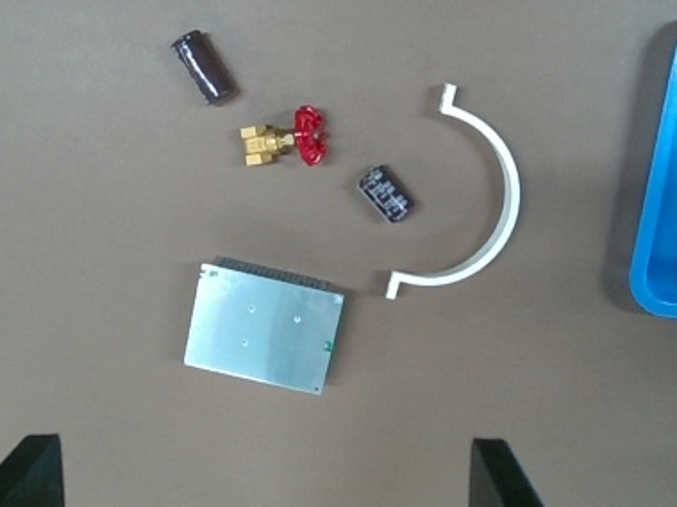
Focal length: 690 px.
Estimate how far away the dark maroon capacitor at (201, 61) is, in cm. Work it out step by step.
True size ~ 6.4 cm
Opposite edges: (186, 36), (225, 100)
Size in pixels = sqrt((225 - 186)**2 + (100 - 36)**2) = 75 px
Depth = focal length * true size / size in pixels = 690 * 6.4 / 75 = 58.9 cm
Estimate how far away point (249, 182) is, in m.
0.639
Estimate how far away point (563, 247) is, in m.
0.633
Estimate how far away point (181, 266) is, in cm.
65.5
